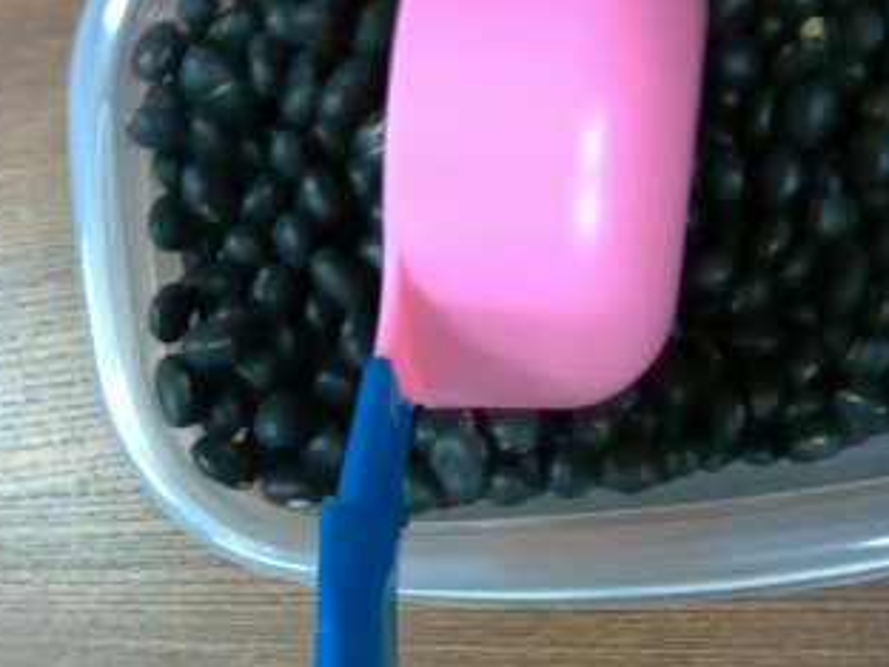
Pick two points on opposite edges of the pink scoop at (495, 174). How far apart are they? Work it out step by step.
Actual span: about 3.9 cm
Opposite edges: (385, 169), (687, 184)
Span in pixels = sqrt((687 - 385)^2 + (184 - 169)^2) = 302 px
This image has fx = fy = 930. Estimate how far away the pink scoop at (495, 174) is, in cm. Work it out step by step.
Distance = focal length * actual span / span in pixels = 930 * 3.9 / 302 = 12.0 cm
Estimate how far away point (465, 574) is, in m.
0.13
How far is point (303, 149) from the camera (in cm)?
14.1
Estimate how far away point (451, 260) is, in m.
0.12
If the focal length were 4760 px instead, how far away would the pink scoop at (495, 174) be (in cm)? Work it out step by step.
Distance = focal length * actual span / span in pixels = 4760 * 3.9 / 302 = 61.5 cm
